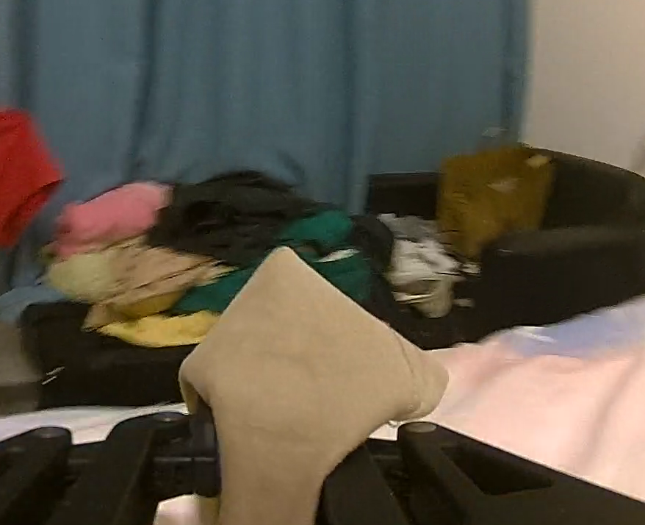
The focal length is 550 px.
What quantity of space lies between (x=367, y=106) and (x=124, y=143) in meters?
0.660

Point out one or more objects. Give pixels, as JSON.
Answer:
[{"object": "tan T-shirt", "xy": [306, 350]}]

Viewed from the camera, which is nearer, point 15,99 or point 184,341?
point 184,341

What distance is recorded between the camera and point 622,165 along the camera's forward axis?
4.729 ft

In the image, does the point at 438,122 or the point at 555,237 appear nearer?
the point at 555,237

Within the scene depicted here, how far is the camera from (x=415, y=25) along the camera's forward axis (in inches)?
58.44

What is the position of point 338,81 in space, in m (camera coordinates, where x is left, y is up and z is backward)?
(-0.053, 0.488, -1.433)

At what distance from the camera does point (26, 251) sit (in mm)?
1075

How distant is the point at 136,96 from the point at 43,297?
508mm

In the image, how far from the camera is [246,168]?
1375 mm

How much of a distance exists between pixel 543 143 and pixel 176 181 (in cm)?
120.8

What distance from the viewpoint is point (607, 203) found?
4.471ft

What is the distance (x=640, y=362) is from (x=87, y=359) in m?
0.809

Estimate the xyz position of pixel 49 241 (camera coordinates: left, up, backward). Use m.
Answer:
(0.595, 0.047, -1.093)

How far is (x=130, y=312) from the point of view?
938 millimetres

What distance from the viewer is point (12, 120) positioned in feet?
2.704

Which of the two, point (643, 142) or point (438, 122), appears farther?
point (438, 122)

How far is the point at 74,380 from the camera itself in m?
0.814
